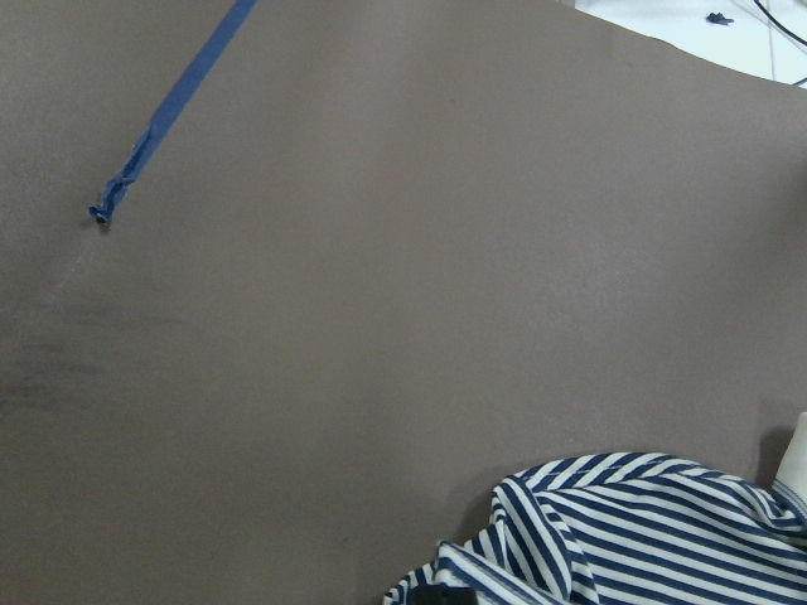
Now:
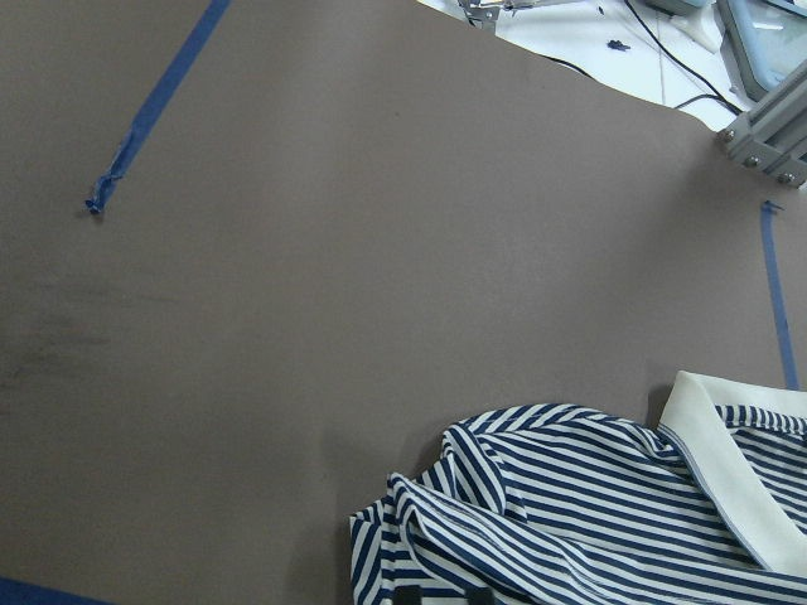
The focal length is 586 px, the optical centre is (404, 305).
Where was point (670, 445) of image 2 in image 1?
[790, 511]
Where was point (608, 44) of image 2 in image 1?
[707, 18]
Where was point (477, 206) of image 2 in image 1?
[545, 206]
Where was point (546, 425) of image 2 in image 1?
[627, 480]
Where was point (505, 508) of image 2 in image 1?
[570, 590]
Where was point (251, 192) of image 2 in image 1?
[277, 194]
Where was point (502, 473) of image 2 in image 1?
[567, 544]
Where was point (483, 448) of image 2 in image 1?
[544, 510]
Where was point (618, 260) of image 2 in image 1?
[722, 270]
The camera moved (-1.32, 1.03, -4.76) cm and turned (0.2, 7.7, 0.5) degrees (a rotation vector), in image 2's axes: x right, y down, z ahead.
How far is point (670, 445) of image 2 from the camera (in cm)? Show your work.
In image 1: (790, 511)
Lens distortion: small
Corrected for the turn = (790, 511) rotated by (-0.2, -7.7, -0.5) degrees = (688, 495)
Shift in y = 495 - 445 = 50 px
Pixels from centre = 495 - 305 = 190 px
Depth = (focal length * move down - pixels from centre * move ahead) / shift = (586 * 1.03 - 190 * (-4.76)) / 50 = (603.58 - (-904.4)) / 50 = 1507.98 / 50 = 30.2 cm
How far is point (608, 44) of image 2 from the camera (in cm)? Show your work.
In image 1: (707, 18)
Lens distortion: small
Corrected for the turn = (707, 18) rotated by (-0.2, -7.7, -0.5) degrees = (610, 35)
Shift in y = 35 - 44 = -9 px, too small to triangulate
Estimated depth ~ 67.3 cm
